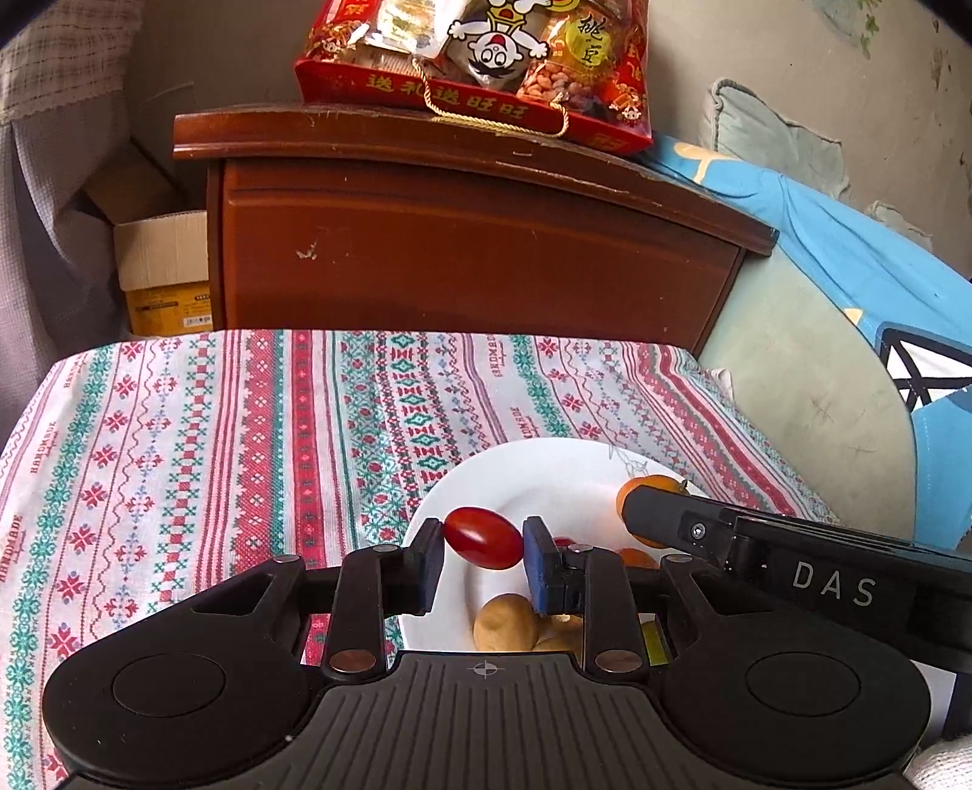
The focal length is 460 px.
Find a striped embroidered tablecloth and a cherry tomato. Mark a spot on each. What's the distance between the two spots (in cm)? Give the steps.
Striped embroidered tablecloth: at (243, 425), depth ≈ 23.6 cm
Cherry tomato: at (483, 538), depth ≈ 14.0 cm
Gap in the image plane ≈ 14.5 cm
Depth gap = 23.6 − 14.0 = 9.6 cm
Distance = √(gap in the image plane² + depth gap²) = √(14.5² + 9.6²) = 17.4 cm
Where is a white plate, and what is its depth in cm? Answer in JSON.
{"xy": [546, 469], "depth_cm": 25.4}
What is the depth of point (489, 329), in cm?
35.0
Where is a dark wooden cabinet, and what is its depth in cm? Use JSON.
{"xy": [463, 243], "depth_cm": 29.8}
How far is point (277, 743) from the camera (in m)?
0.041
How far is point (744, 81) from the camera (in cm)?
56.0
